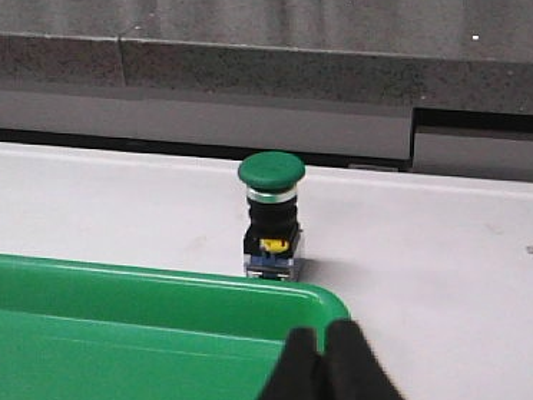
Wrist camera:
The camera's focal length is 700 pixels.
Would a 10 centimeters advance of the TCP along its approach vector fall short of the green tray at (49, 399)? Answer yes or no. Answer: yes
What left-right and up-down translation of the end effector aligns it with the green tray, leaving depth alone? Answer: left by 13.4 centimeters; down by 14.8 centimeters
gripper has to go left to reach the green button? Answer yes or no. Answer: yes
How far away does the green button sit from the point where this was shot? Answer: 39.1 centimeters
